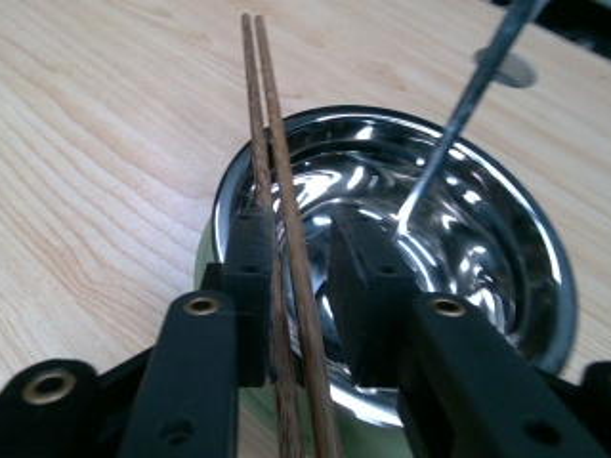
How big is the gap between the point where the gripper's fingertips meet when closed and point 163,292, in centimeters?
9.3

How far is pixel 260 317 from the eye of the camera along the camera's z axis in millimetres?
75

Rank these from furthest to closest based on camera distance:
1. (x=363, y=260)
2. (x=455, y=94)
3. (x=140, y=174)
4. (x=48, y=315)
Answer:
(x=455, y=94)
(x=140, y=174)
(x=48, y=315)
(x=363, y=260)

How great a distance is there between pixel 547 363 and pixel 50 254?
0.199 m

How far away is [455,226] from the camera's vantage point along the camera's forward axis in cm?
19.5

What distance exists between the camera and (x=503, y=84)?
322 millimetres

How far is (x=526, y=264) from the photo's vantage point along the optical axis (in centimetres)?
17.6

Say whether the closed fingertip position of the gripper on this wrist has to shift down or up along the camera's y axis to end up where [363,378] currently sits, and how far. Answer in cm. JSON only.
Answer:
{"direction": "down", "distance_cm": 2.2}

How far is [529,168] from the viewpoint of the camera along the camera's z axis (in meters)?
0.276

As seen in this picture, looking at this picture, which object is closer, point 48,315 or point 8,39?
point 48,315

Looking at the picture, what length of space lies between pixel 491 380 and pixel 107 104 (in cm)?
24.3

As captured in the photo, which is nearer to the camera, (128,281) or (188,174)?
(128,281)

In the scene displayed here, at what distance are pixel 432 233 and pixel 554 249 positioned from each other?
0.047m

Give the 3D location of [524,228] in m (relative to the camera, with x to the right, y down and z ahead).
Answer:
(0.090, 0.000, 0.180)

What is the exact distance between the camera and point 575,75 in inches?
13.76

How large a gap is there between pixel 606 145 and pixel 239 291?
0.325m

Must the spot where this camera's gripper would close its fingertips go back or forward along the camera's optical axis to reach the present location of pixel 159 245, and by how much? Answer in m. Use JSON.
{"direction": "forward", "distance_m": 0.079}

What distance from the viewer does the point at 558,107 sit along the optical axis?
1.048 feet

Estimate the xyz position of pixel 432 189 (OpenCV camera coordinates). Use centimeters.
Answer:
(5.8, -1.8, 19.8)

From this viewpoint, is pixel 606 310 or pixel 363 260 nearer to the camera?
pixel 363 260

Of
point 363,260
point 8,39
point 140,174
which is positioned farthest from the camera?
point 8,39

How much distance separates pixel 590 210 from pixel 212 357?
0.280 m

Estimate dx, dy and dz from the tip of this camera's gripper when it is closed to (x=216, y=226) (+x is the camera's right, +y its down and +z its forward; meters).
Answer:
(-0.029, -0.007, 0.031)

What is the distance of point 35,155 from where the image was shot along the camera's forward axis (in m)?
0.203

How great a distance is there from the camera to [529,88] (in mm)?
327

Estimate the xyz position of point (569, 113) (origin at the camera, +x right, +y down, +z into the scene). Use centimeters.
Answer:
(19.0, -8.4, 31.8)
